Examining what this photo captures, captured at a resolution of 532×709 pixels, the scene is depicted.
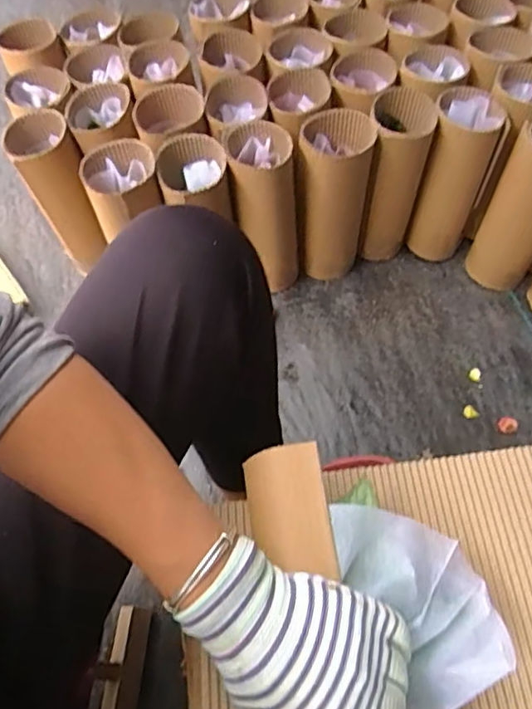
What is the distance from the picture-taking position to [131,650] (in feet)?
2.138

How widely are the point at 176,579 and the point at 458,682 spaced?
0.191m

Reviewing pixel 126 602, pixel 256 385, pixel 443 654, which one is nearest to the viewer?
pixel 443 654

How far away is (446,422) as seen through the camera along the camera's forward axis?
78.8 cm

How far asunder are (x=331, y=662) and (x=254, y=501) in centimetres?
12.7

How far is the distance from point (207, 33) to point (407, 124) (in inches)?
13.22

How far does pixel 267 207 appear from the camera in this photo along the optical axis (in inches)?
29.59

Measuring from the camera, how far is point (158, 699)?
2.240 feet

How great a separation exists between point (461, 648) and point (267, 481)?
0.545 ft

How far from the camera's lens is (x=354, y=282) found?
929mm

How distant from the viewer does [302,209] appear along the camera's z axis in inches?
32.85

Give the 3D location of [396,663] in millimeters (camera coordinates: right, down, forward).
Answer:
(78, 185, 330)

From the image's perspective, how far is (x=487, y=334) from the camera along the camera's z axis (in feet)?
2.826

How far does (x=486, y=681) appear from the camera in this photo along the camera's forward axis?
0.338 metres

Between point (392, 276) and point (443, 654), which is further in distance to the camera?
point (392, 276)

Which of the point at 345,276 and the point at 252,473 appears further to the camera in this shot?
the point at 345,276

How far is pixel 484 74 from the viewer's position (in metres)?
0.802

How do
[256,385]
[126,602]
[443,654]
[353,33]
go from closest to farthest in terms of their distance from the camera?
[443,654]
[256,385]
[126,602]
[353,33]

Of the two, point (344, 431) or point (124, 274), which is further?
point (344, 431)

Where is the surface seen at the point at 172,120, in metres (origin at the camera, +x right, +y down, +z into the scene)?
(-0.127, -0.316, 0.792)

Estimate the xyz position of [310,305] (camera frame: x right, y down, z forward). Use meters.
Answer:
(0.071, -0.076, 0.901)

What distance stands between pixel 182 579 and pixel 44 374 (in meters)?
0.136

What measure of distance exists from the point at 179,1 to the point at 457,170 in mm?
947
